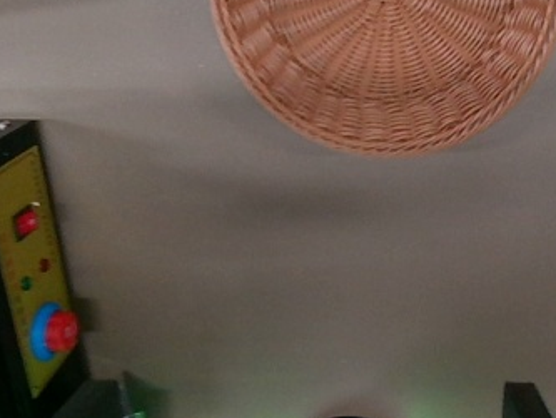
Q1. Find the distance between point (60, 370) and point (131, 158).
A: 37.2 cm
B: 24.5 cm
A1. B

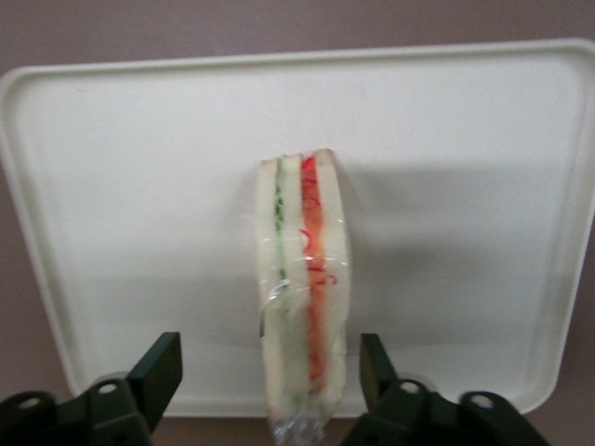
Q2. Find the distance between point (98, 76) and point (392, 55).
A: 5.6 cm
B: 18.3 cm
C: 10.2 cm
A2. B

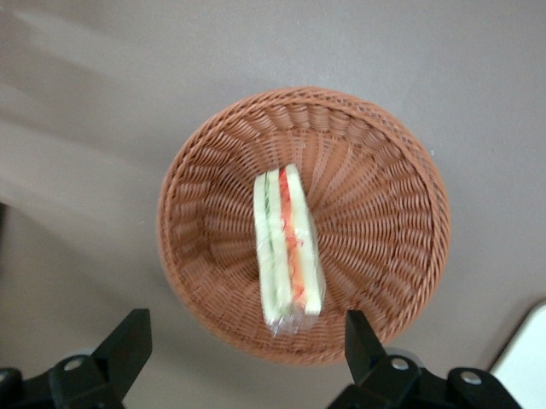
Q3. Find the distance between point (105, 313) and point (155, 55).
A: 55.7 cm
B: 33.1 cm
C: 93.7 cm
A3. B

